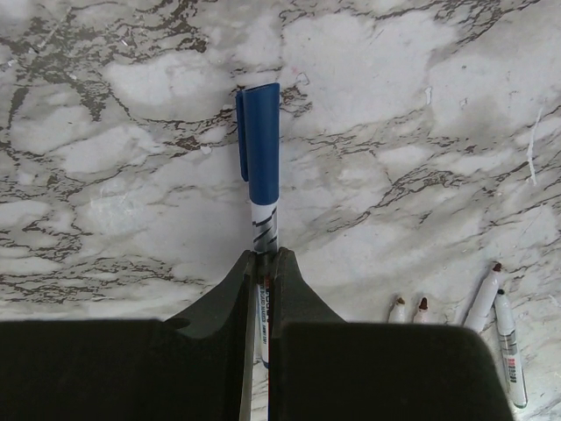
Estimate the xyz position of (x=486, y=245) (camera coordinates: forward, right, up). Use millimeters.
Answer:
(180, 107, -16)

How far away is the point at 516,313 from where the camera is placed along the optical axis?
0.700 feet

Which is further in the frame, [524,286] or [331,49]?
[524,286]

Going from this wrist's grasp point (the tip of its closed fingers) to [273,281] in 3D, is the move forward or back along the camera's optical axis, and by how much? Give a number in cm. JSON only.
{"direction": "back", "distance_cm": 4.4}

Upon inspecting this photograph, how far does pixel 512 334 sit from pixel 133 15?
24.9cm

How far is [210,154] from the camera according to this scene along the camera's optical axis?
0.424 feet

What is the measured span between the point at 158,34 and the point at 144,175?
0.049 m

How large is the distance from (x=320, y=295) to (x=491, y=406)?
0.144 metres

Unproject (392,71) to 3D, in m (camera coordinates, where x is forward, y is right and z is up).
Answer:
(0.128, 0.041, 0.054)

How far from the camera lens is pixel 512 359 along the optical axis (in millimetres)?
220

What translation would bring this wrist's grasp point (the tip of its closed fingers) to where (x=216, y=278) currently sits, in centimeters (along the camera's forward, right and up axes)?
(0.6, -2.3, -1.0)

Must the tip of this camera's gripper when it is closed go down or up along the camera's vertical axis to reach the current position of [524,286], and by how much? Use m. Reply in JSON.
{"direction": "down", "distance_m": 0.024}

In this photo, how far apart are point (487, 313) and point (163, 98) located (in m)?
0.199

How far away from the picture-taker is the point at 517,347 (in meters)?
0.213

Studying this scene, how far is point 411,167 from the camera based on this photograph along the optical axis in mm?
149

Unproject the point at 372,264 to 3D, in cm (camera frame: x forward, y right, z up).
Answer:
(17.1, 4.4, -2.4)

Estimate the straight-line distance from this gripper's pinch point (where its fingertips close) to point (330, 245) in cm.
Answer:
3.1

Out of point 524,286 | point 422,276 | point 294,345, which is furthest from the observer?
point 524,286

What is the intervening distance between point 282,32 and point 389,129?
56 millimetres

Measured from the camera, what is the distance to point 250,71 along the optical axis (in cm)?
11.9

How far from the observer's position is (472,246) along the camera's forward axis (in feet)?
0.585

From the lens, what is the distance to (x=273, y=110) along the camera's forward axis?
4.43 inches

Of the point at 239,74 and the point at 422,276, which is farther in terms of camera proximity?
the point at 422,276

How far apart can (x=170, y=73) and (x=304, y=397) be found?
0.112m

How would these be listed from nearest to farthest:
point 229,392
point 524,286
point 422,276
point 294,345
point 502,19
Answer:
point 294,345, point 229,392, point 502,19, point 422,276, point 524,286

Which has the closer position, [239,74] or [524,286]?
[239,74]

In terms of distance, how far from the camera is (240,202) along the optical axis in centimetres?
14.1
